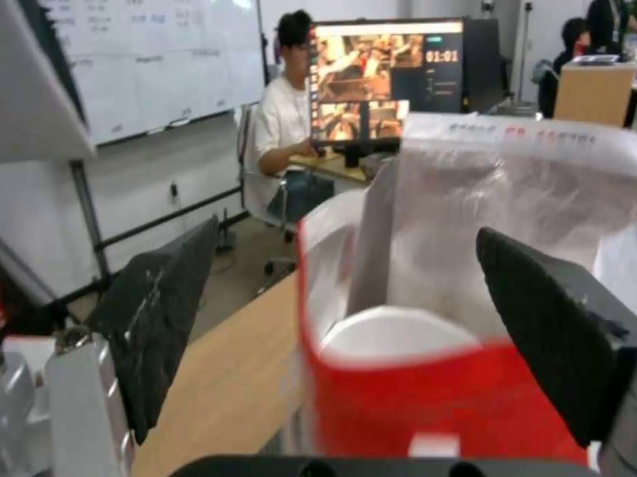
The distance between the lens and the spot at pixel 606,378 is 7.4cm.
In camera coordinates, the spot at pixel 353,307 has a depth of 43.8cm.
Along the optical axis, the spot at pixel 600,26 lies beyond the spot at pixel 463,173 by 263.0cm.
